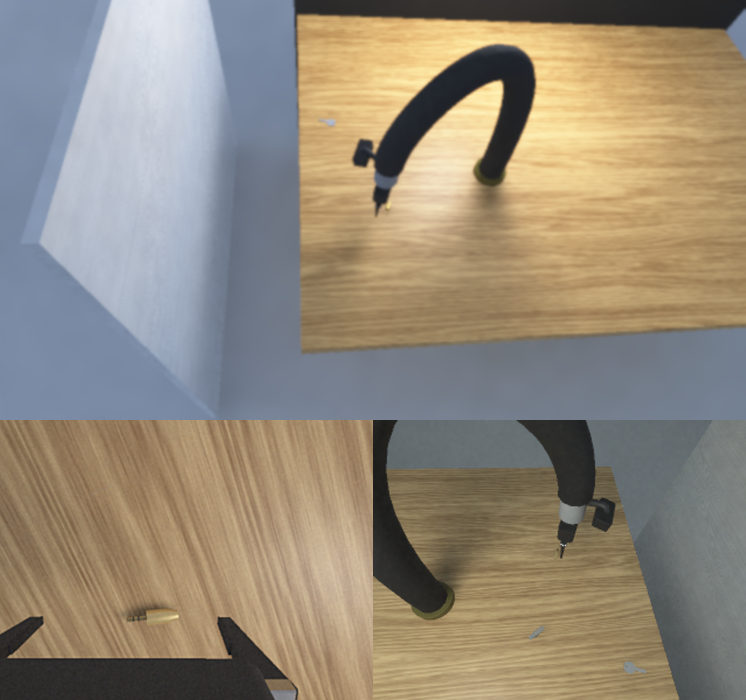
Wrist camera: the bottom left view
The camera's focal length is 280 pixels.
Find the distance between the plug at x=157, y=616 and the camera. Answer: 18.7 centimetres.
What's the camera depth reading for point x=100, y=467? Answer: 17.1 centimetres.
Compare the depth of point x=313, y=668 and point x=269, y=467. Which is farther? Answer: Point x=313, y=668.
